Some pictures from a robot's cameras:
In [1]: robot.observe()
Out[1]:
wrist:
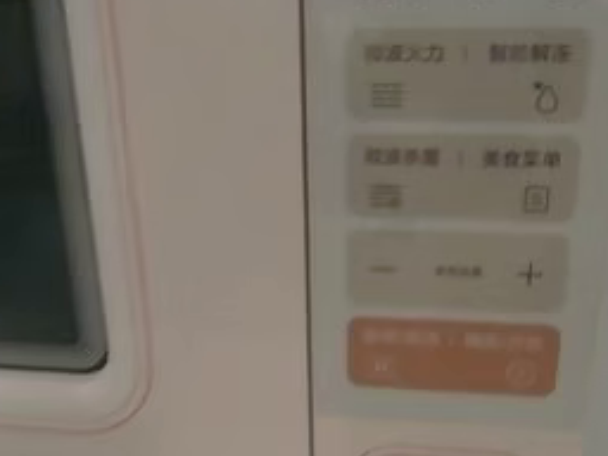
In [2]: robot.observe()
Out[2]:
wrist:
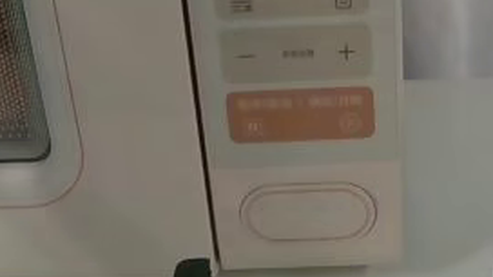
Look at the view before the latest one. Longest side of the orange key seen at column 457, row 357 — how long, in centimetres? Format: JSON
{"estimate_cm": 5.9}
